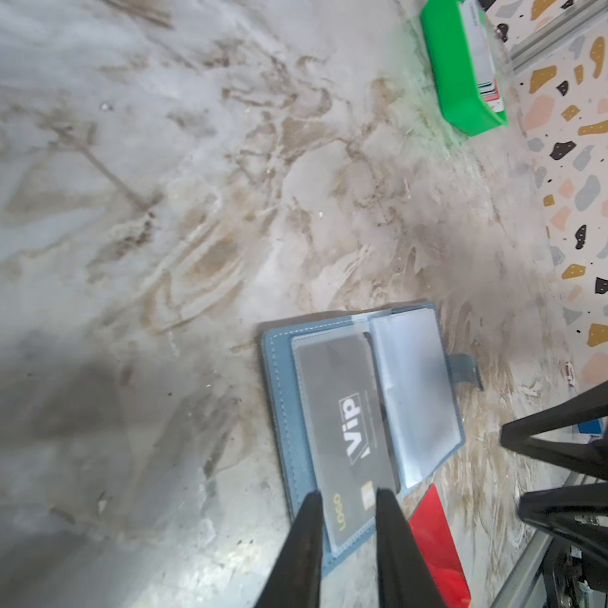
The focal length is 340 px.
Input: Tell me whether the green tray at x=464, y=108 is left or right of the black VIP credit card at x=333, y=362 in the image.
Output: Right.
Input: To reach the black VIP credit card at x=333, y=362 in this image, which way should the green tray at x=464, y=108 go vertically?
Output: Down.
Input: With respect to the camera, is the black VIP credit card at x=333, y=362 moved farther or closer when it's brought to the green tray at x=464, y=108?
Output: Farther.
